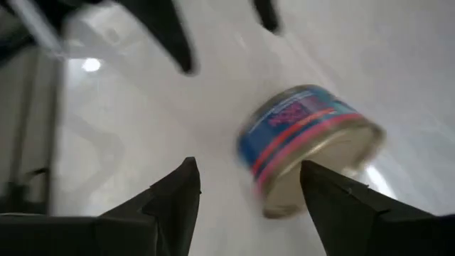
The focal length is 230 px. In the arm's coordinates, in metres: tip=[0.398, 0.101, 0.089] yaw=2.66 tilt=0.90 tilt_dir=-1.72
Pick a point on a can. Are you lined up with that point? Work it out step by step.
Can: pixel (306, 126)
Where the gripper would land if it went straight down: (261, 176)
Offset right in the image ≈ 0.027 m
Offset up in the image ≈ 0.022 m
Image right, in the arm's axes = (cos(yaw), sin(yaw)) = (cos(2.66), sin(2.66)) = (-0.886, 0.463)
Image up, in the arm's axes = (-sin(yaw), cos(yaw)) = (-0.463, -0.886)
Move = offset right × image right + offset up × image up = 0.027 × (-0.886, 0.463) + 0.022 × (-0.463, -0.886) = (-0.034, -0.007) m
Goal = tip + move = (0.398, 0.101) + (-0.034, -0.007) = (0.364, 0.094) m
Length of the move = √((-0.034)² + (-0.007)²) = 0.035 m
Lined up (within 0.02 m)? 0.035 ≥ 0.02, so no
